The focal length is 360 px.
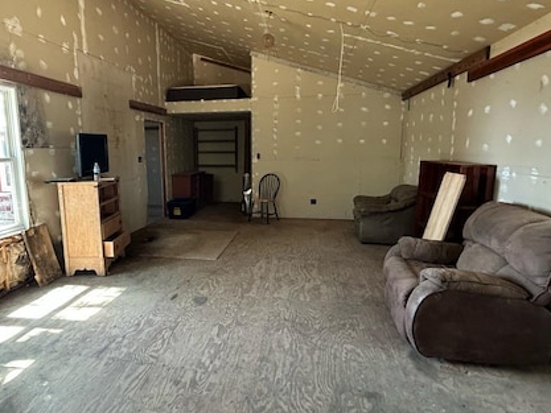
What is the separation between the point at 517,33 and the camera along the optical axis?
3215 mm

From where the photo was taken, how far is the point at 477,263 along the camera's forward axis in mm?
2905

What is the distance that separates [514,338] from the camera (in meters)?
2.37

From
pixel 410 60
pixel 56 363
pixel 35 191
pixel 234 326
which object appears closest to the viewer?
pixel 56 363

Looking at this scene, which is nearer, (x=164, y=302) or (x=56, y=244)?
(x=164, y=302)

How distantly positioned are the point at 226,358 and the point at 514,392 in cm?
167

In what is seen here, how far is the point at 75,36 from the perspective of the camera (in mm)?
3986

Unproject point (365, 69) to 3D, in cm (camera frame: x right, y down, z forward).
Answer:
(129, -207, 556)

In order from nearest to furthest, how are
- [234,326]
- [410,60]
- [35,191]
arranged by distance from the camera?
[234,326], [35,191], [410,60]

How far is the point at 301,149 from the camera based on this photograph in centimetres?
686

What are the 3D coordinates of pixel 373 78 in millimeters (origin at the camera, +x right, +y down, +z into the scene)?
(1526, -2090, 6050)

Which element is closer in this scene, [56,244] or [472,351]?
[472,351]

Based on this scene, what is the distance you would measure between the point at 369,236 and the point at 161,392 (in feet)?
12.8

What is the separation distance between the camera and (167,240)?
518cm

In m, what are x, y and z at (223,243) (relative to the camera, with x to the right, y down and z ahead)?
(-0.79, 0.54, 5.11)

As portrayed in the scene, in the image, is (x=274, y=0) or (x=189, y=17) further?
(x=189, y=17)

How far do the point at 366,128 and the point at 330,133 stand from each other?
626 mm

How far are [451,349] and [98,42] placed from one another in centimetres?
506

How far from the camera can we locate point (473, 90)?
13.2 feet

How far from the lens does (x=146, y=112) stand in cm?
604

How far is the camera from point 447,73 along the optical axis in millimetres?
4597

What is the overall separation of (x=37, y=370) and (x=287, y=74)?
595 centimetres

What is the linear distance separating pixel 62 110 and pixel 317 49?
11.5 feet
